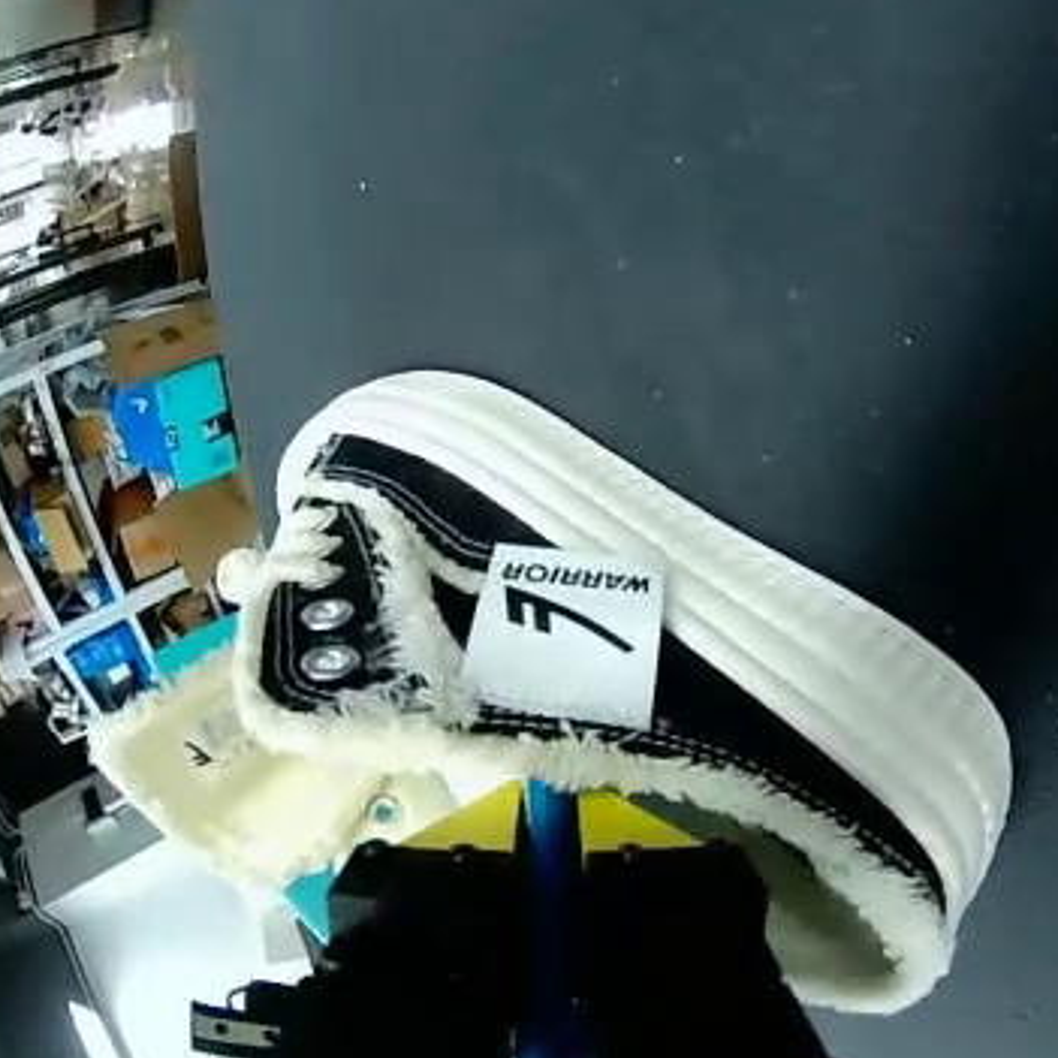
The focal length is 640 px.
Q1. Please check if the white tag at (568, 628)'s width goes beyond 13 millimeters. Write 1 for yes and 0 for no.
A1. 1

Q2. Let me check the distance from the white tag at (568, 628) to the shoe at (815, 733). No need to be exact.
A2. 4 centimeters

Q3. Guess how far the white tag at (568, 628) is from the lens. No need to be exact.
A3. 11 centimeters

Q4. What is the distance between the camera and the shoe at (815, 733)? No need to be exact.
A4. 9 centimeters

